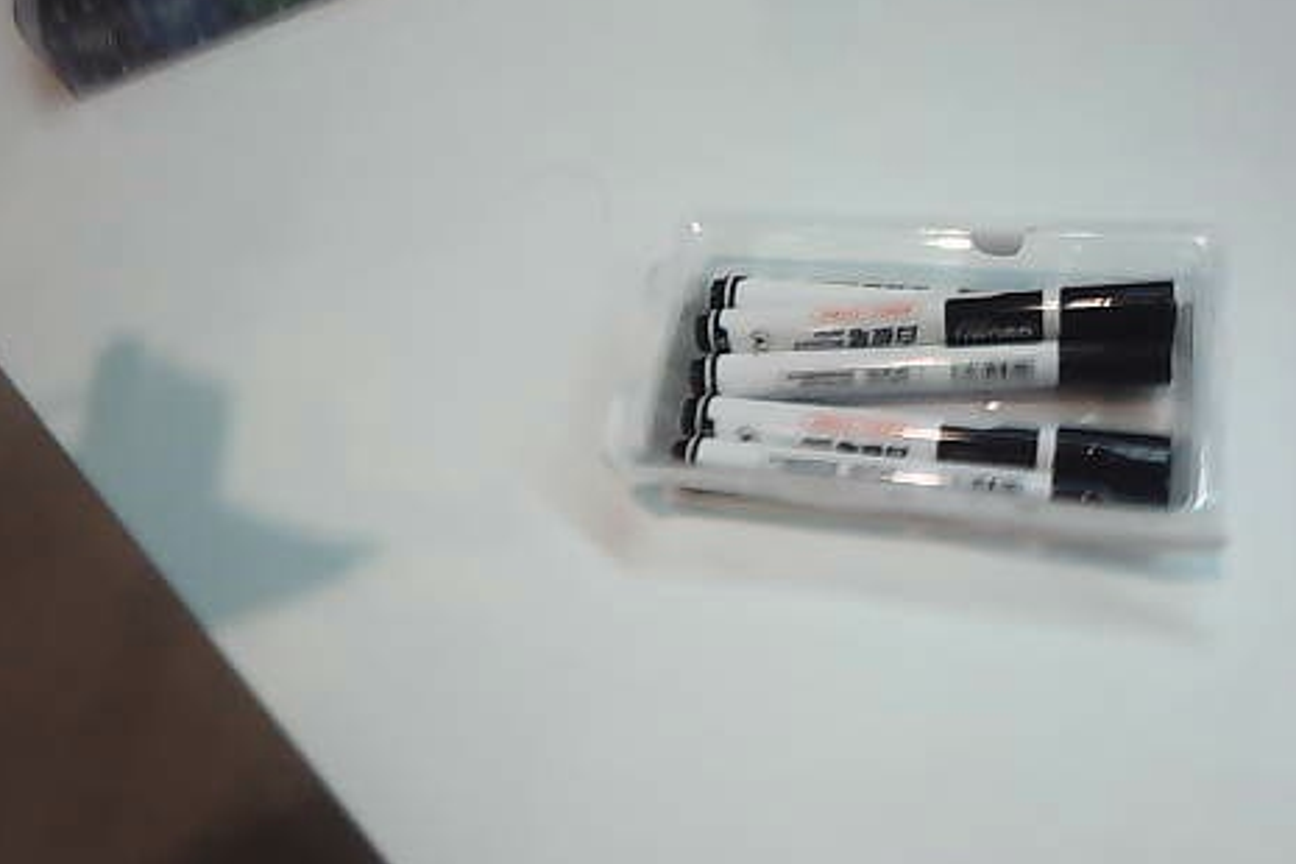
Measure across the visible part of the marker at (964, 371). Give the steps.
Real size ≈ 14.1 cm
Endpoints: (692, 380), (1169, 365)
Apparent size = √((1169 − 692)² + (380 − 365)²) = 477 px
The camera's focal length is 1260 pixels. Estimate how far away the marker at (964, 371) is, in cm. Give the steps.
Distance = focal length × real size ÷ apparent size = 1260 × 14.1 ÷ 477 = 37.2 cm
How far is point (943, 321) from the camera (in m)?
0.385
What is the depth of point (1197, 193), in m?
0.415
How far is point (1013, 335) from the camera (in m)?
0.379
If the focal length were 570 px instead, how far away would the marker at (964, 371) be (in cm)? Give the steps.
Distance = focal length × real size ÷ apparent size = 570 × 14.1 ÷ 477 = 16.8 cm
